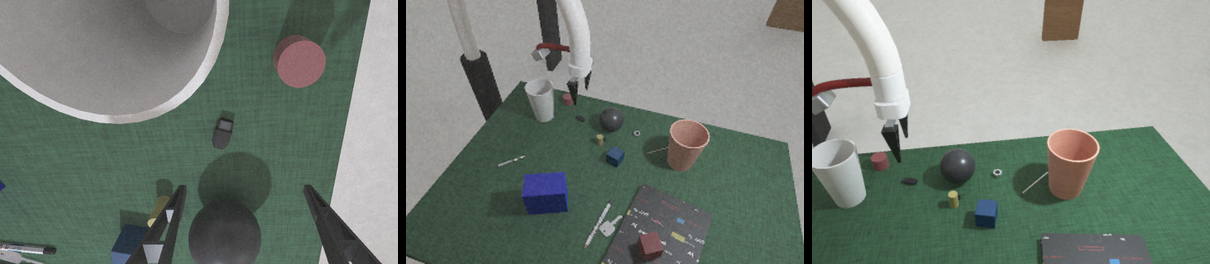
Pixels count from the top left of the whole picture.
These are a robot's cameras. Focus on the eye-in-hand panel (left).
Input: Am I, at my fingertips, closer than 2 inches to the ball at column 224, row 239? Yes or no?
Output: No.
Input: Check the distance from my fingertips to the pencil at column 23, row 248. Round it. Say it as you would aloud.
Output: Thirteen inches.
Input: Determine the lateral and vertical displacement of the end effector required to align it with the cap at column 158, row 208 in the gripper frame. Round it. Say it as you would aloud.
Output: Three inches left, then three inches down.
